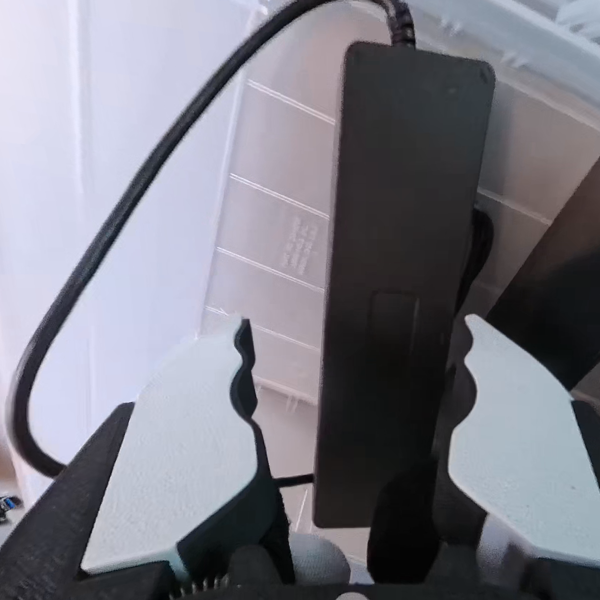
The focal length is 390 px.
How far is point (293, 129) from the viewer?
0.524ft

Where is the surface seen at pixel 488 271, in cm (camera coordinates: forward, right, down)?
(16.6, 8.4, -1.2)

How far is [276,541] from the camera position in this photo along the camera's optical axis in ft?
0.30

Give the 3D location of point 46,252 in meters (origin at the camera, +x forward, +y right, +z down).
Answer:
(0.230, -0.127, -0.021)

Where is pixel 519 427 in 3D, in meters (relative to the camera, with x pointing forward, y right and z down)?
(0.074, 0.046, 0.027)

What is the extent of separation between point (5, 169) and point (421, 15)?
0.19 metres

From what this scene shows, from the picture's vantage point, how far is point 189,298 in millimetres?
213

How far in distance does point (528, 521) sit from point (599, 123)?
14.1 centimetres

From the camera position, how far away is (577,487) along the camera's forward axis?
0.194ft

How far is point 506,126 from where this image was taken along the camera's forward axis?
14.1 centimetres

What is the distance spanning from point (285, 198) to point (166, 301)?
9.1cm

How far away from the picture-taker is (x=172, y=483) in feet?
0.23

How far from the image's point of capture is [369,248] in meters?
0.13

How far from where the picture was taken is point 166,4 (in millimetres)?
157

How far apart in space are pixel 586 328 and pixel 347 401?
0.08 m

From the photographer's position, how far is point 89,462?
0.258ft
